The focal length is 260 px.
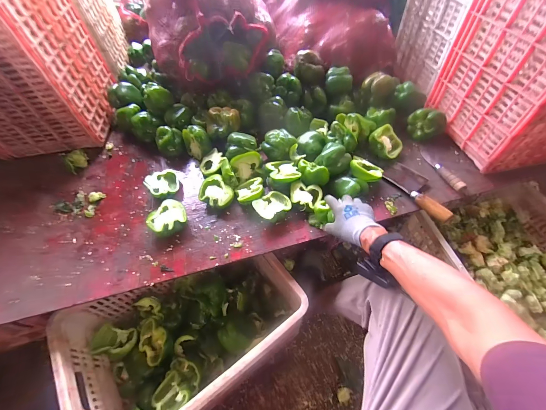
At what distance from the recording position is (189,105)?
0.860 metres

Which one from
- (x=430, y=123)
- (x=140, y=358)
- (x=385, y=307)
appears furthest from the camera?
(x=430, y=123)

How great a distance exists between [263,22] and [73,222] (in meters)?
0.759

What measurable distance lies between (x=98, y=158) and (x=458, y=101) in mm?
1095

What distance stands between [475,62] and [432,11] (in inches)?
10.58

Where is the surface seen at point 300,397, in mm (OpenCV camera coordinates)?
(77, 538, 719)

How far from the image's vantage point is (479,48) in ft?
2.094

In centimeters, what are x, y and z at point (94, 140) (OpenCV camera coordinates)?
(-56.8, -20.4, 81.5)

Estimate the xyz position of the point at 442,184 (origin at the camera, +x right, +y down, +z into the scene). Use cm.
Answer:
(45.4, -5.4, 68.7)

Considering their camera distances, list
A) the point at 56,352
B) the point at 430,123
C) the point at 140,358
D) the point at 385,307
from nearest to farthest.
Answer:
the point at 385,307, the point at 56,352, the point at 140,358, the point at 430,123

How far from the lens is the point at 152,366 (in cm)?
63.9

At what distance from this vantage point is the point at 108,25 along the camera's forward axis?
1.073 metres

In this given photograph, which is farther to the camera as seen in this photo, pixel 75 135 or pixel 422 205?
pixel 75 135

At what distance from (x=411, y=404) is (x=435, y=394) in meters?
0.040

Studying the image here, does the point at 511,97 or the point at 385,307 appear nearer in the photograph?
the point at 385,307

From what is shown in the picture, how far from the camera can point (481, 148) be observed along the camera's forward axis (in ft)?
2.214

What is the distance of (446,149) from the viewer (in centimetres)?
75.7

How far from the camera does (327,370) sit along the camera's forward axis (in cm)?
75.5

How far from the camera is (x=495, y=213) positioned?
785mm

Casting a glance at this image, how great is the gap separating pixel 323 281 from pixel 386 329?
42.0 centimetres

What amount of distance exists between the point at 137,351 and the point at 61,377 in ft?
0.580

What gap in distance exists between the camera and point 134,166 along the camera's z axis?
792mm
